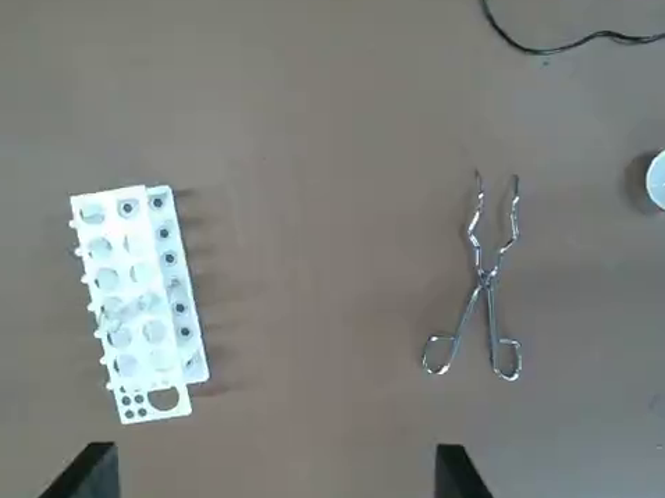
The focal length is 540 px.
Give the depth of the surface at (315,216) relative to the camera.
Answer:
The camera depth at the surface at (315,216) is 0.581 m.
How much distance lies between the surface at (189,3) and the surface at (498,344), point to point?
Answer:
In the real scene, the surface at (189,3) and the surface at (498,344) are separated by 0.488 m, point to point.
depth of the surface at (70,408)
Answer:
The estimated depth of the surface at (70,408) from the camera is 0.598 m.
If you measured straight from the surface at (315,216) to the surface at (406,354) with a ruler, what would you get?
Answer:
The vector from the surface at (315,216) to the surface at (406,354) has a length of 0.185 m.
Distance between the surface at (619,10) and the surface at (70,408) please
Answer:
The estimated distance from the surface at (70,408) to the surface at (619,10) is 0.729 m.
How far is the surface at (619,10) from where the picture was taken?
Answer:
In camera coordinates, the surface at (619,10) has a depth of 0.568 m.
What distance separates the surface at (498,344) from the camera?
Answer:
Relative to the camera, the surface at (498,344) sits at a depth of 0.607 m.
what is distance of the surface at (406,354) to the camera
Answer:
The depth of the surface at (406,354) is 0.605 m.
